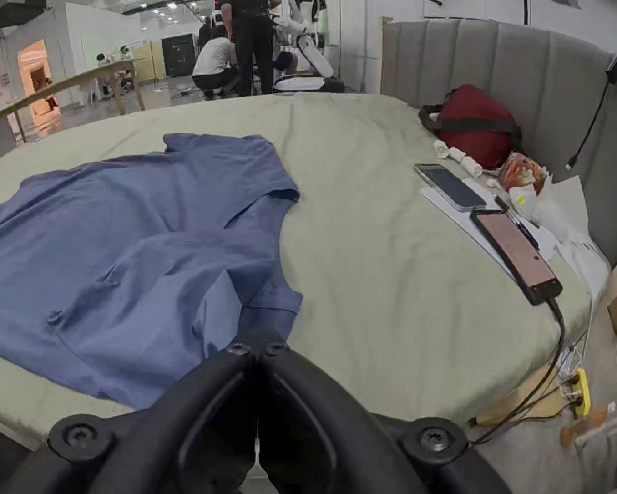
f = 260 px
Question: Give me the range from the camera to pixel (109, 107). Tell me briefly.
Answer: Around 358.3 centimetres.

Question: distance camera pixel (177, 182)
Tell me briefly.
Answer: 35.9 centimetres, roughly.

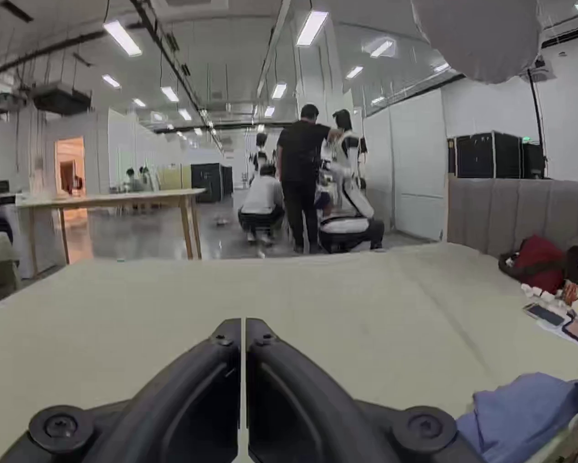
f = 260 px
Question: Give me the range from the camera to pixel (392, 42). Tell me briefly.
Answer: Around 600.9 centimetres.

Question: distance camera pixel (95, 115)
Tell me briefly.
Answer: 514.4 centimetres, roughly.

